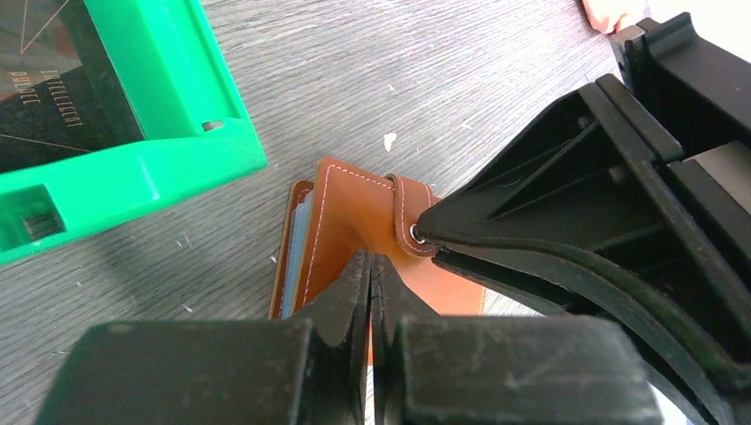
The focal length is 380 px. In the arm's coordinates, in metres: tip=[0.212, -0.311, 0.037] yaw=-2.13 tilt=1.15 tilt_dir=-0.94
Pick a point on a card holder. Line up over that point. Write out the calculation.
Card holder: at (355, 210)
Going straight down, the gripper lands at: (369, 260)
Offset right in the picture ≈ -0.006 m
Offset up in the picture ≈ 0.019 m
Picture right, in the arm's axes = (cos(yaw), sin(yaw)) = (cos(-2.13), sin(-2.13)) = (-0.531, -0.848)
Picture up, in the arm's axes = (-sin(yaw), cos(yaw)) = (0.848, -0.531)
Move = offset right * picture right + offset up * picture up = -0.006 * (-0.531, -0.848) + 0.019 * (0.848, -0.531) = (0.019, -0.005) m
Goal = tip + move = (0.212, -0.311) + (0.019, -0.005) = (0.231, -0.316) m
Distance to move = sqrt(0.019^2 + (-0.005)^2) = 0.01965 m
Lined up already (within 0.02 m)? 0.01965 < 0.02, so yes
